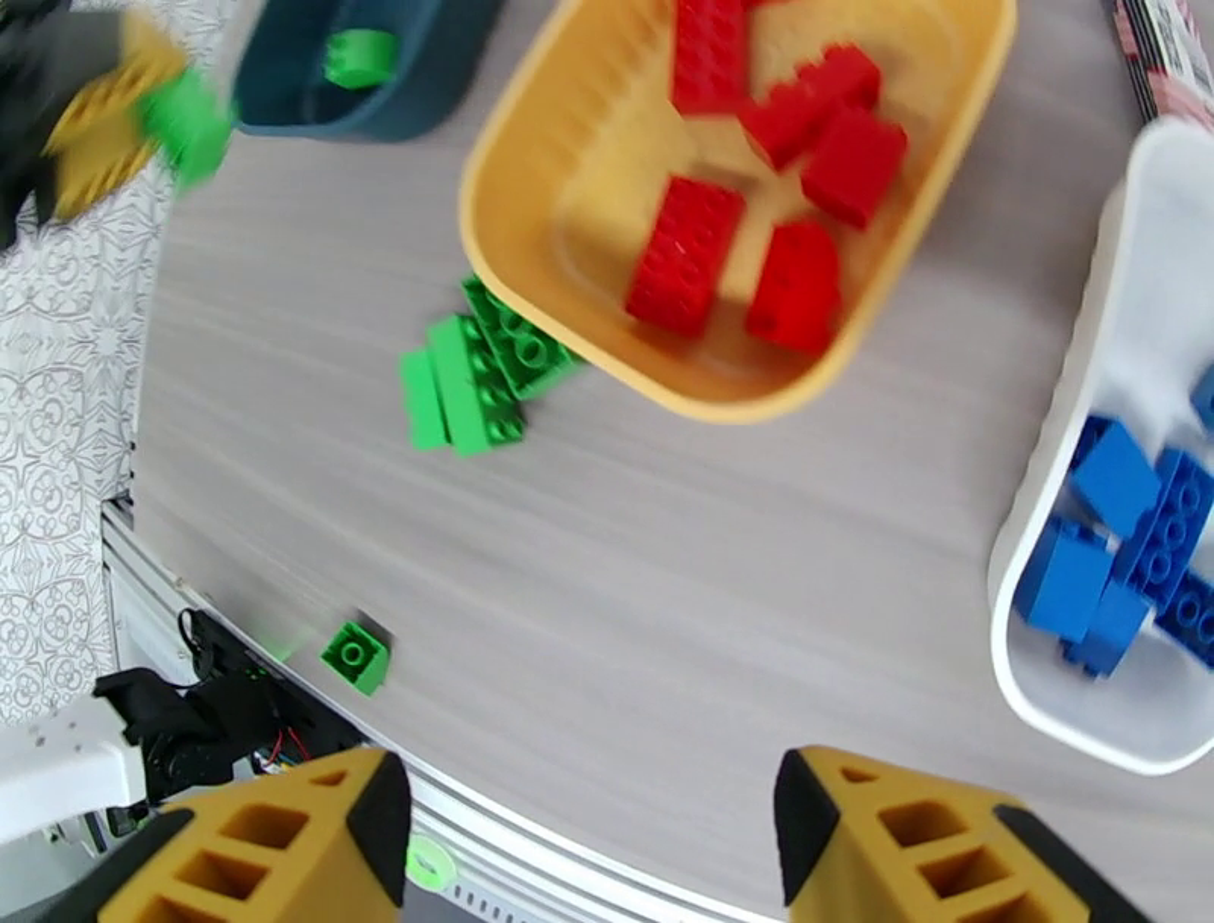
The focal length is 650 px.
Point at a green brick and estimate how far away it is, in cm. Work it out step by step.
Pixel: (483, 412)
Edges: (457, 317), (492, 449)
Span in the image = sqrt((492 - 457)**2 + (449 - 317)**2) = 137 px
True span ~ 6.2 cm
Depth = focal length * true span / span in the image = 650 * 6.2 / 137 = 29.4 cm
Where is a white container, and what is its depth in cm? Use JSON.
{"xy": [1131, 315], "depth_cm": 19.3}
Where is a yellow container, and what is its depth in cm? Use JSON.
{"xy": [583, 141], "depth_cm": 26.7}
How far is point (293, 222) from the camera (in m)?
0.358
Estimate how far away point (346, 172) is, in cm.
33.7
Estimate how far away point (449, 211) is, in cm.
31.2
